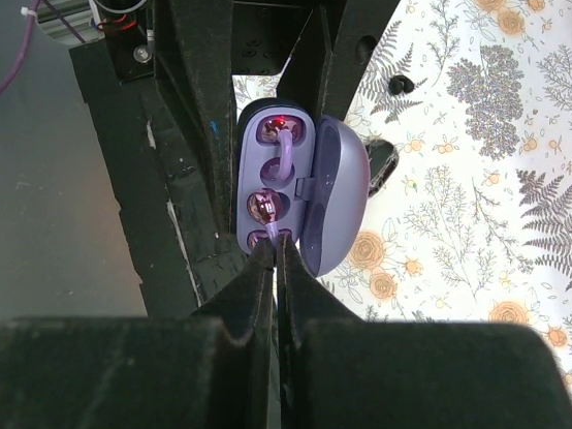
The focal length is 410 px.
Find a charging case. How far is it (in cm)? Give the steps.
Pixel: (324, 190)
Edges: (238, 186), (368, 189)
Span in the image = √((368 − 238)² + (189 − 186)²) = 130 px
Actual span ≈ 4.7 cm
Depth = focal length × actual span ÷ span in the image = 410 × 4.7 ÷ 130 = 14.8 cm
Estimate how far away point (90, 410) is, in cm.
2.9
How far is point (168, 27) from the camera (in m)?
0.151
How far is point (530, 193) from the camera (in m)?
0.445
